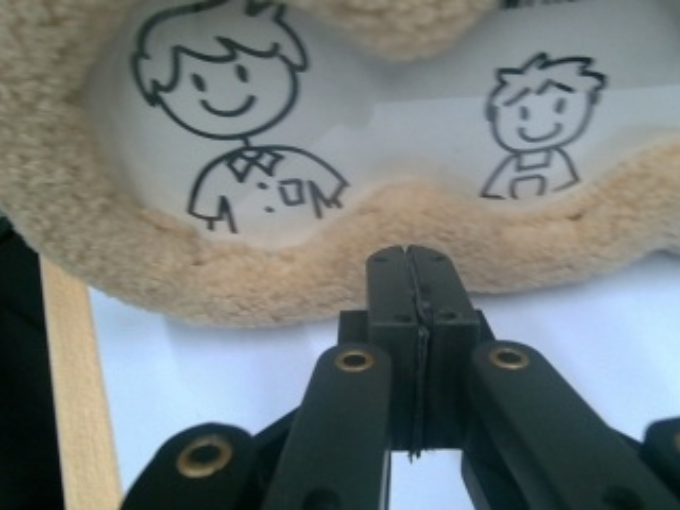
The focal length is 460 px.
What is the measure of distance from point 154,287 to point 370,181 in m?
0.078

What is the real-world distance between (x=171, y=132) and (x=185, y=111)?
25mm

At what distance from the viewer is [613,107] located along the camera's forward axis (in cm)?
12.7

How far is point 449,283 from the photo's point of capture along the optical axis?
3.68 inches

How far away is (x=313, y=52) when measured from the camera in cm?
9.6

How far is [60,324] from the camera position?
18.8cm

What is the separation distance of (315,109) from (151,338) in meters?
0.113

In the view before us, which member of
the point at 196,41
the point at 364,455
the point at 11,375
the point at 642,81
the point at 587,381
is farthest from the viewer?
the point at 11,375

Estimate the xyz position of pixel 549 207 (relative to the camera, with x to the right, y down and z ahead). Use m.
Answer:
(0.074, -0.017, 0.160)

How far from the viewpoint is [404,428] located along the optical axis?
83 millimetres

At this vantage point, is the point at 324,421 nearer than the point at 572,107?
Yes

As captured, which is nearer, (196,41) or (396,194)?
(196,41)

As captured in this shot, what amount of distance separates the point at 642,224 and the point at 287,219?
12.4 centimetres

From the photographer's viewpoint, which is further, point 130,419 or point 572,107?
point 130,419

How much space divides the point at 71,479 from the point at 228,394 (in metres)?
0.059

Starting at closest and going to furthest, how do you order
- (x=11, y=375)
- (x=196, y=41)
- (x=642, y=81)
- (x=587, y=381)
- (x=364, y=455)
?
(x=364, y=455), (x=196, y=41), (x=642, y=81), (x=587, y=381), (x=11, y=375)

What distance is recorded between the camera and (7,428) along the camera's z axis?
21.1 cm

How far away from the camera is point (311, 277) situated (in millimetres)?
159

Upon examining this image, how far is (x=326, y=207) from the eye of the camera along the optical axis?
0.483 ft

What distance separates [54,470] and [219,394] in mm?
94

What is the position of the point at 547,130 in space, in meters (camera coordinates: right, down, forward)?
(0.061, -0.036, 0.132)

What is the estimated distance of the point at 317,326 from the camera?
176 mm

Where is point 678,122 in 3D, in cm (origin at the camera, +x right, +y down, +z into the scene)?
(10.8, -4.2, 14.0)
